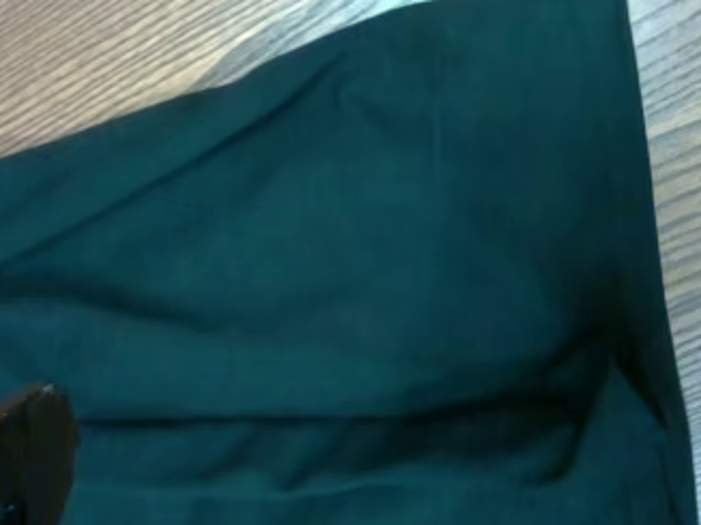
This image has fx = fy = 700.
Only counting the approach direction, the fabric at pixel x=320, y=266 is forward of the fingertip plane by 21 centimeters.
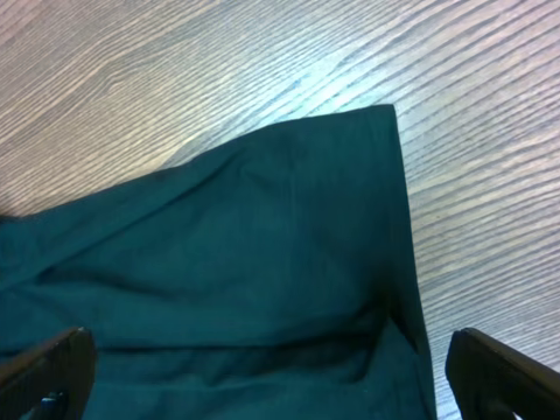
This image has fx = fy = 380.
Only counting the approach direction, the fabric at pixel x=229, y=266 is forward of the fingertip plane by 20 centimeters.
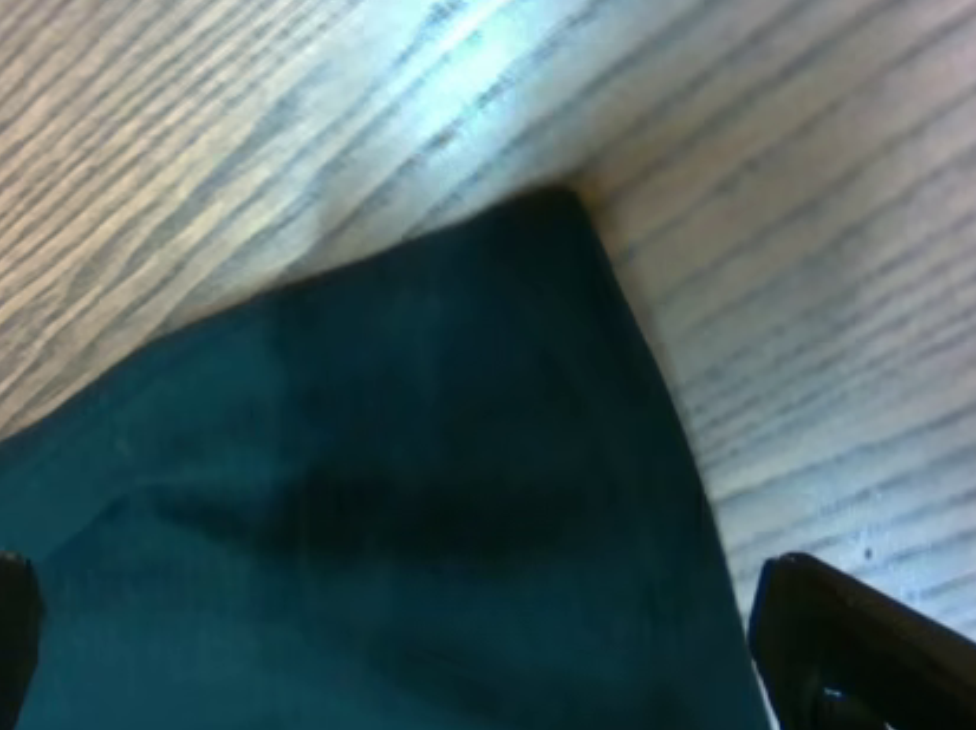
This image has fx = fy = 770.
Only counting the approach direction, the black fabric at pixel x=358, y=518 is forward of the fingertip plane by 7 centimeters.
